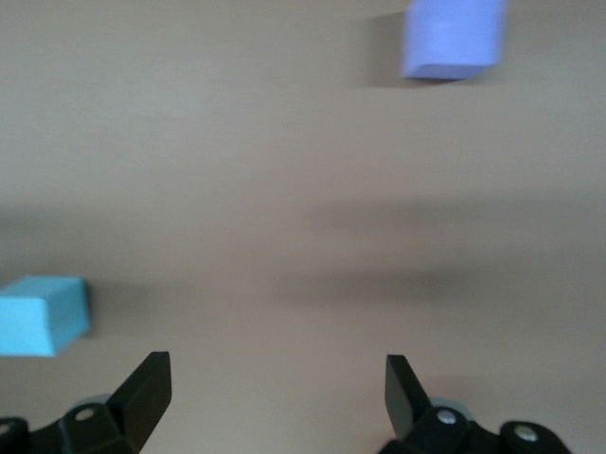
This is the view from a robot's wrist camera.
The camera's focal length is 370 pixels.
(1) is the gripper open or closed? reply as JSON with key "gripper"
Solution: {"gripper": "open"}
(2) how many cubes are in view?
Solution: Two cubes
(3) how far do I still have to push forward to be even with the blue cube near <43, 315>
[centimetres] Leave out the unit.
Solution: 18.5
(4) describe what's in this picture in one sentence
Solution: Two black gripper fingers are spread apart at the bottom edge over a plain greyish-beige surface, with a light blue cube at the left and a violet-blue cube at the top right.
(5) In the photo, does the blue cube near <43, 315> appear to the left of the hand? Write 1 for yes and 0 for no.
Solution: 1
(6) For the fingers to point straight at the purple cube near <454, 39>, how much horizontal and vertical travel is needed (centimetres)?
Solution: 13.1 to the right, 19.5 up
(7) Measured only along the gripper's pointing direction, how far away from the fingertips is the purple cube near <454, 39> (centimetres)? Leave out the unit.
Solution: 15.0
